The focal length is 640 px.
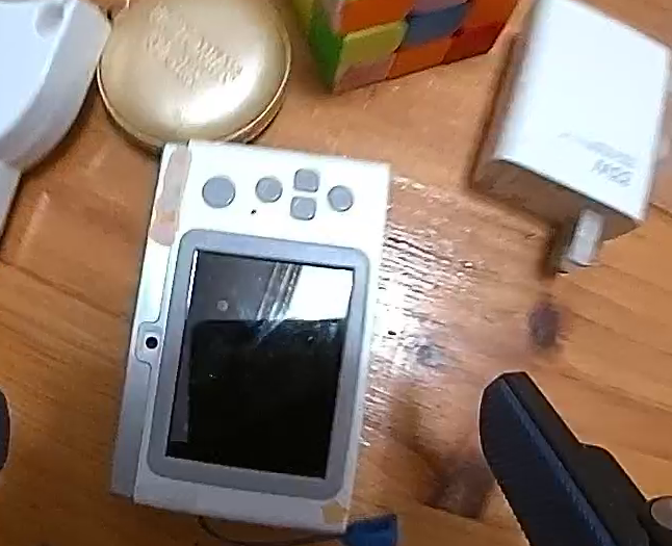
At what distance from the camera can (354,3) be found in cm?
12.6

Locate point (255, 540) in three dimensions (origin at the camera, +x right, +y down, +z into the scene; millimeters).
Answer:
(-19, 69, 153)

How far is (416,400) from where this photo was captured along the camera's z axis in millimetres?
162

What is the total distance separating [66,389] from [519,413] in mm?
113

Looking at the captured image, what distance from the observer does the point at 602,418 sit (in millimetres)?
165

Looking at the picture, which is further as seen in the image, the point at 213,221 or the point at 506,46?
the point at 506,46

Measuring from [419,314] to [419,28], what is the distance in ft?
0.23

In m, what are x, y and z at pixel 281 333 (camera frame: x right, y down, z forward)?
(-0.012, 0.013, 0.138)

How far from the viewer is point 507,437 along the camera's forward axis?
0.343 feet

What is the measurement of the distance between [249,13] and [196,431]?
0.10m

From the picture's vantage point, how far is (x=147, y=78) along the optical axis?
152 mm

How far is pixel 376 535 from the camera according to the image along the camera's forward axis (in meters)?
0.15

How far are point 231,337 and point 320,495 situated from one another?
4.0 cm

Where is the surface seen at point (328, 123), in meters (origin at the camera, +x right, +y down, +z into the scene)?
(-0.002, -0.040, 0.170)

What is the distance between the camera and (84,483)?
0.499ft

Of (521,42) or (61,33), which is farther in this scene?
(521,42)

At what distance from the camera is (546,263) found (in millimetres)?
170

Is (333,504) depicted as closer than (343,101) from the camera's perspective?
Yes

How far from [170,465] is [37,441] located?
47 millimetres

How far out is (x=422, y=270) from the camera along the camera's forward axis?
0.17m

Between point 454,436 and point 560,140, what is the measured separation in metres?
0.08
